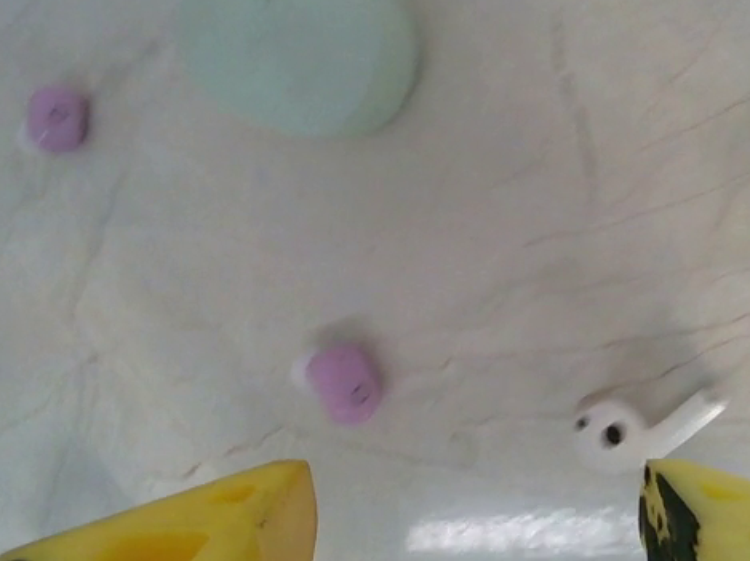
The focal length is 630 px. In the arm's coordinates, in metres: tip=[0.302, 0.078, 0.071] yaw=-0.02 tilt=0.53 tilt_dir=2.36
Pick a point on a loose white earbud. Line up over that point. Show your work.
Loose white earbud: pixel (634, 430)
Going straight down, the gripper lands at: (574, 379)
Error right in the picture ≈ 0.015 m
Error up in the picture ≈ -0.008 m
Picture right, in the arm's axes = (cos(yaw), sin(yaw)) = (cos(-0.02), sin(-0.02)) = (1.000, -0.020)
Picture up, in the arm's axes = (-sin(yaw), cos(yaw)) = (0.020, 1.000)
Move = error right × picture right + error up × picture up = 0.015 × (1.000, -0.020) + (-0.008) × (0.020, 1.000) = (0.015, -0.008) m
Target = tip + move = (0.302, 0.078) + (0.015, -0.008) = (0.317, 0.070) m
Length of the move = √(0.015² + (-0.008)²) = 0.017 m
Lined up before the move (within 0.02 m)? 0.017 < 0.02, so yes
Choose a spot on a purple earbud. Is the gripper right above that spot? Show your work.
Purple earbud: pixel (343, 382)
Going straight down, the gripper lands at: (574, 379)
Error right in the picture ≈ -0.057 m
Error up in the picture ≈ -0.003 m
Picture right, in the arm's axes = (cos(yaw), sin(yaw)) = (cos(-0.02), sin(-0.02)) = (1.000, -0.020)
Picture up, in the arm's axes = (-sin(yaw), cos(yaw)) = (0.020, 1.000)
Move = error right × picture right + error up × picture up = -0.057 × (1.000, -0.020) + (-0.003) × (0.020, 1.000) = (-0.057, -0.002) m
Target = tip + move = (0.302, 0.078) + (-0.057, -0.002) = (0.245, 0.076) m
Length of the move = √((-0.057)² + (-0.002)²) = 0.057 m
Lined up (within 0.02 m)? 0.057 ≥ 0.02, so no
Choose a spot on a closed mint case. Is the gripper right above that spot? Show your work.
Closed mint case: pixel (299, 35)
Going straight down, the gripper lands at: (574, 379)
Error right in the picture ≈ -0.053 m
Error up in the picture ≈ 0.079 m
Picture right, in the arm's axes = (cos(yaw), sin(yaw)) = (cos(-0.02), sin(-0.02)) = (1.000, -0.020)
Picture up, in the arm's axes = (-sin(yaw), cos(yaw)) = (0.020, 1.000)
Move = error right × picture right + error up × picture up = -0.053 × (1.000, -0.020) + 0.079 × (0.020, 1.000) = (-0.051, 0.080) m
Target = tip + move = (0.302, 0.078) + (-0.051, 0.080) = (0.251, 0.158) m
Length of the move = √((-0.051)² + 0.080²) = 0.095 m
Lined up (within 0.02 m)? 0.095 ≥ 0.02, so no
